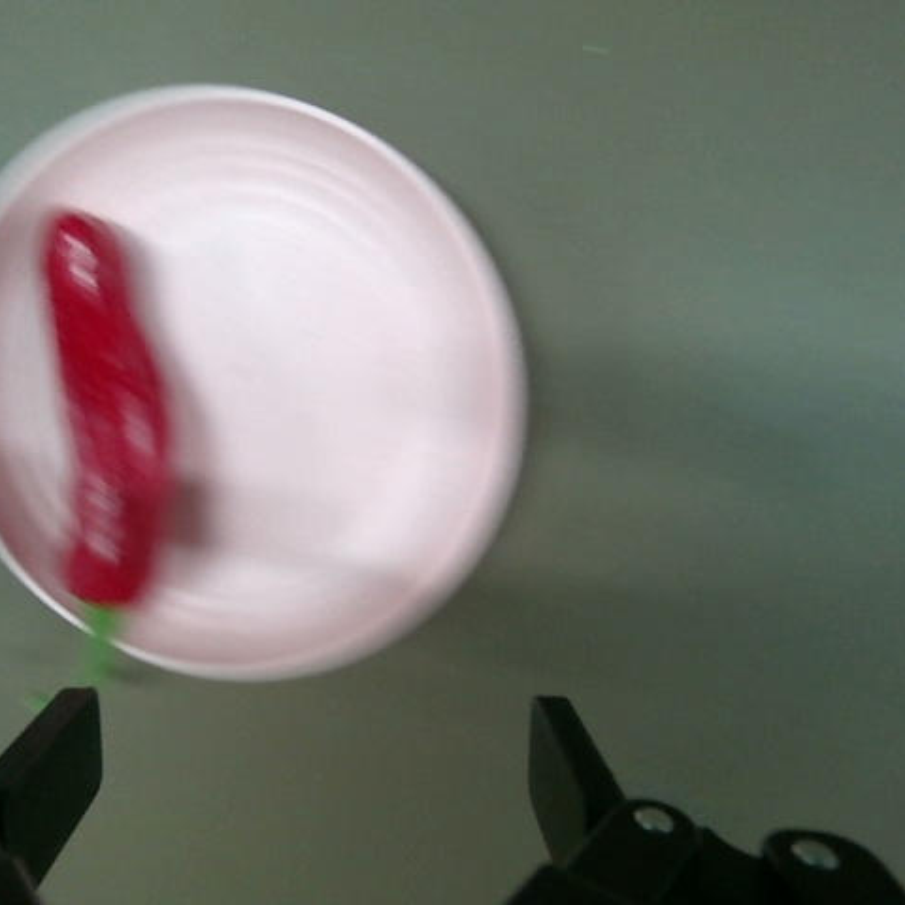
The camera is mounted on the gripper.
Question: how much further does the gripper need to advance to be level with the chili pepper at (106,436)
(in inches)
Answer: The chili pepper at (106,436) is 3.5 inches ahead.

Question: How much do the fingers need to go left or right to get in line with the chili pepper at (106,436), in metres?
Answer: It comes to 0.077 metres to the left.

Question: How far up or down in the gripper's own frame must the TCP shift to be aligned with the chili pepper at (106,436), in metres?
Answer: Move the gripper 0.063 metres up.

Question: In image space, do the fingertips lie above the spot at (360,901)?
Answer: Yes.

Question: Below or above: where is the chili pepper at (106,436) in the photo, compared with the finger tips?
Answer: In the photo, the chili pepper at (106,436) is above the finger tips.

